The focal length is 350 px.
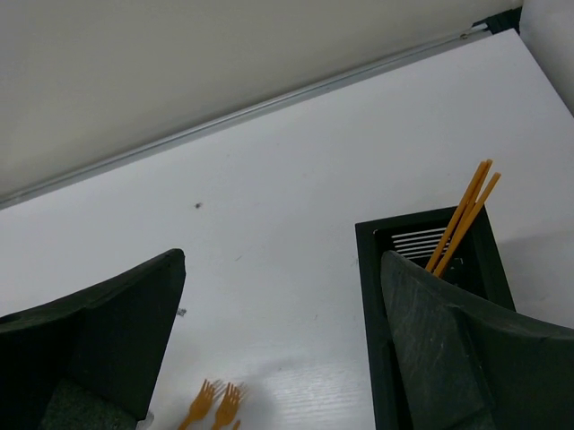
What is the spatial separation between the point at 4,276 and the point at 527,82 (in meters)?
0.938

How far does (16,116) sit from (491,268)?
0.765m

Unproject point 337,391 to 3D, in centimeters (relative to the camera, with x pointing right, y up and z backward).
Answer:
(4.6, -19.3, -37.7)

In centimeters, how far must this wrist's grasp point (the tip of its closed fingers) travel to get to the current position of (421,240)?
21.3

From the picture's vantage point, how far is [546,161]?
0.406 metres

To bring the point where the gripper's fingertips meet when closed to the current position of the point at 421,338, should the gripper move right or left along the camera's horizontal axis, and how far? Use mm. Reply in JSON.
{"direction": "right", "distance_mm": 42}

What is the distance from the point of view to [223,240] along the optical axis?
1.709 ft

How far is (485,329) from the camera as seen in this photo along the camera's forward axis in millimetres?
69

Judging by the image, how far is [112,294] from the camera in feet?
0.306

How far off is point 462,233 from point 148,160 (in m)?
0.579

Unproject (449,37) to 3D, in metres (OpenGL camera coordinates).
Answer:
(0.245, 0.277, -0.551)

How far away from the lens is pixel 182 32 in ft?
1.684

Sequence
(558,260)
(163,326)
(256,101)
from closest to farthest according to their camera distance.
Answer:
(163,326) < (558,260) < (256,101)

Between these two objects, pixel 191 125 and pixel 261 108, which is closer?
pixel 261 108

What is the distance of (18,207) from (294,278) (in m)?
0.681

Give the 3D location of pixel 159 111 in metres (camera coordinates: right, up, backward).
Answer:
(-0.251, 0.187, -0.647)

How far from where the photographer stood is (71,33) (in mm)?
494

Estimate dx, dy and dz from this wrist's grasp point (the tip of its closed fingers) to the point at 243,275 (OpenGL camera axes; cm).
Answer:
(-6.4, -6.7, -33.4)

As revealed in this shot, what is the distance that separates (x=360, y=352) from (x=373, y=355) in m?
0.133

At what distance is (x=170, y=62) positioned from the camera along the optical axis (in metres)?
0.556

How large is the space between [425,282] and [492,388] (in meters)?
0.040

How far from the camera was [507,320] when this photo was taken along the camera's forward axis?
0.248 ft

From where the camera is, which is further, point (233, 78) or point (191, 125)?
point (191, 125)

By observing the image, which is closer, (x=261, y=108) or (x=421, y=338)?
(x=421, y=338)

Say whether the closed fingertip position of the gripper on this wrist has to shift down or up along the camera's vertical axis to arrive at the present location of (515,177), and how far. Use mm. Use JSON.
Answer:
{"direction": "up", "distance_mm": 60}

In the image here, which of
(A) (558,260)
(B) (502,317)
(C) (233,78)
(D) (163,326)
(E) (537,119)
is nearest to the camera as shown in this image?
(B) (502,317)

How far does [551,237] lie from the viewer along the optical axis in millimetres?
369
